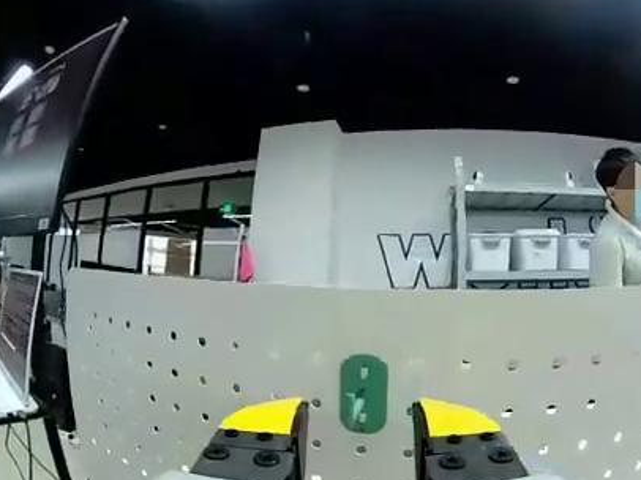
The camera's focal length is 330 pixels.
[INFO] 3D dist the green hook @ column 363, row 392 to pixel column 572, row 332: 113 millimeters
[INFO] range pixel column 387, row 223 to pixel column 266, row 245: 1030 millimeters
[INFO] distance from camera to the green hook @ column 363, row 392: 158 millimeters
